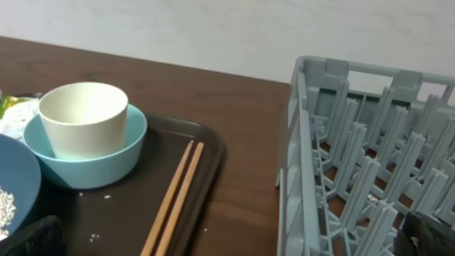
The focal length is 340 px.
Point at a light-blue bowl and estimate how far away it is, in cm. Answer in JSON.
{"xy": [86, 174], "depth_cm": 30.2}
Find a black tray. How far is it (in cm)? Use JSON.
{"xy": [117, 216], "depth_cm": 30.6}
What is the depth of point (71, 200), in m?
0.318
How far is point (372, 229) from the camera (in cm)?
23.3
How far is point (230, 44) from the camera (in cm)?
60.2
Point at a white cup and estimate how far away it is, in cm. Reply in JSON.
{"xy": [84, 106], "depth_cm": 33.0}
